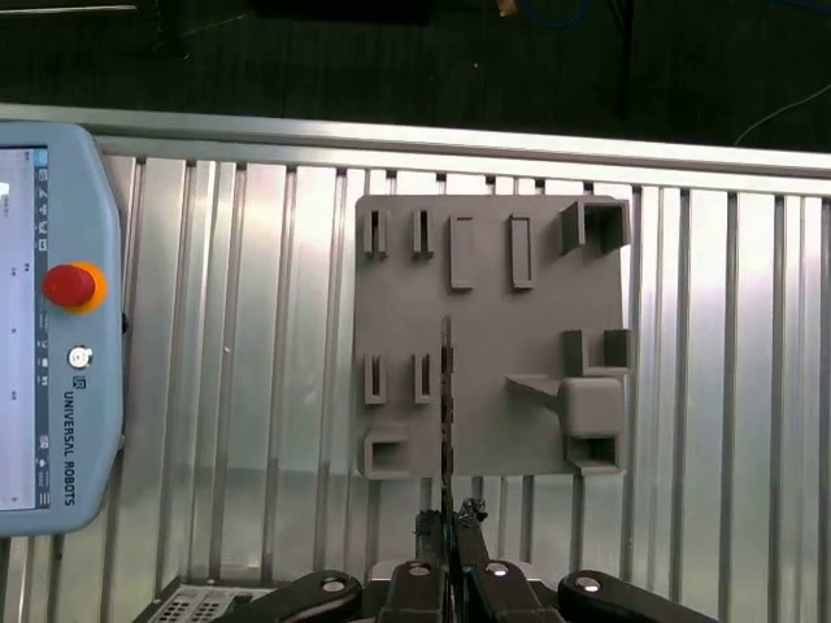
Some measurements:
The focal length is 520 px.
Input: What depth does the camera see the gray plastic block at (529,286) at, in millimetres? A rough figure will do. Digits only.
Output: 385
